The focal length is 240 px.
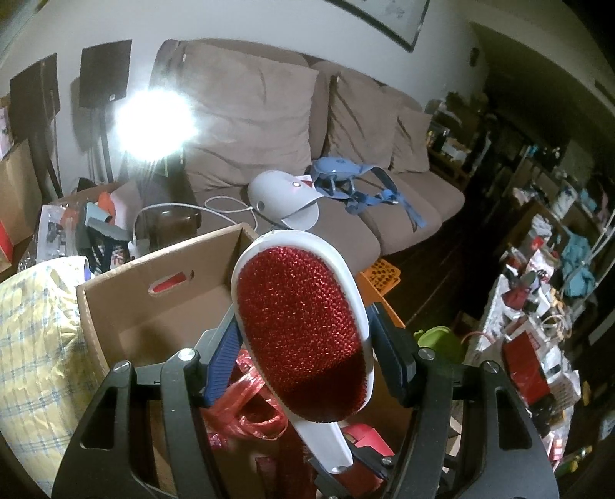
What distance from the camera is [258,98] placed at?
0.689 metres

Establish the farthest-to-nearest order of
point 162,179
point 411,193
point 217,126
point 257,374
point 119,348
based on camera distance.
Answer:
point 411,193
point 217,126
point 162,179
point 119,348
point 257,374

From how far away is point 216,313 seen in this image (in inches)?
12.55

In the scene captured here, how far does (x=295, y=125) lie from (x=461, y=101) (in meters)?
2.507

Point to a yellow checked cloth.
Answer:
(39, 346)

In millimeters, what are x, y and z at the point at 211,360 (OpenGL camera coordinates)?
(-34, -40, -73)

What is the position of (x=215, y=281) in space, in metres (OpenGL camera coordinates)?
(-0.138, -0.053, -0.339)

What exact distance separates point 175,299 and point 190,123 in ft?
1.823

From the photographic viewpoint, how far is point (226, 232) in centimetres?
29.5

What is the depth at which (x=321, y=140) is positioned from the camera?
1.027 meters

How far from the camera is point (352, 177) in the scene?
884 millimetres

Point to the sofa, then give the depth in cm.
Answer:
[269, 115], 73.6 cm

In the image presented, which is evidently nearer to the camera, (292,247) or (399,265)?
(292,247)

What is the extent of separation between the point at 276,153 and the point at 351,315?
2.620ft

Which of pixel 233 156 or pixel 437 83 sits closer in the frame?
pixel 233 156

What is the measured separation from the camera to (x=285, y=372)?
96 mm

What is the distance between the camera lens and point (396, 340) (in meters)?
0.081

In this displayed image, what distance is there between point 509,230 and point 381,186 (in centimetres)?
115.0

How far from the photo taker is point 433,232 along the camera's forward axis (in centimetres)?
108.2
